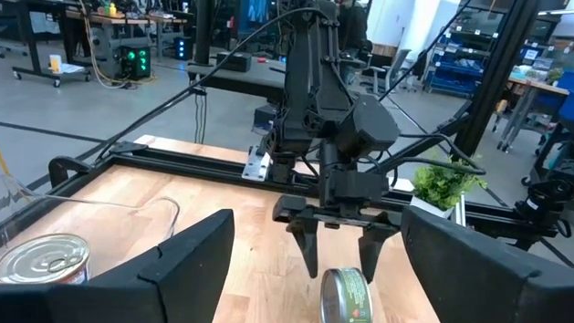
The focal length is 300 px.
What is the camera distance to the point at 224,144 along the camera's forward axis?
9.109 feet

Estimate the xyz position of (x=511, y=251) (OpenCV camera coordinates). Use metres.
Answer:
(0.052, 0.021, 0.067)

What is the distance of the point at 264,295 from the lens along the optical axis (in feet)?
1.305

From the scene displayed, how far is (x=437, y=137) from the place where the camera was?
1.866ft

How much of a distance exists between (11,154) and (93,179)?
2.244m

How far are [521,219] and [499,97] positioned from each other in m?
0.328

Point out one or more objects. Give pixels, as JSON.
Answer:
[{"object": "can", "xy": [348, 296]}]

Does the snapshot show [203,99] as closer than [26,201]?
No

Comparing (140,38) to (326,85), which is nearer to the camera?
(326,85)

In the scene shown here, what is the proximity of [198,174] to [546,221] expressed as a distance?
2.551ft

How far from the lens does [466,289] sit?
71 millimetres

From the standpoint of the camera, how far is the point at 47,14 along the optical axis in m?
3.660

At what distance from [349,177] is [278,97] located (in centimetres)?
71.5

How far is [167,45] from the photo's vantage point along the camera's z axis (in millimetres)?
5637

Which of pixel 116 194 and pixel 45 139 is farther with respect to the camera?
pixel 45 139

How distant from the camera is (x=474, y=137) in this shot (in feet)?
1.867

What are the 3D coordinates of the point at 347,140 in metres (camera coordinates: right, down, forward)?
(0.080, -0.028, 0.393)

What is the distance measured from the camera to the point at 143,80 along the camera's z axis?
445.8 cm
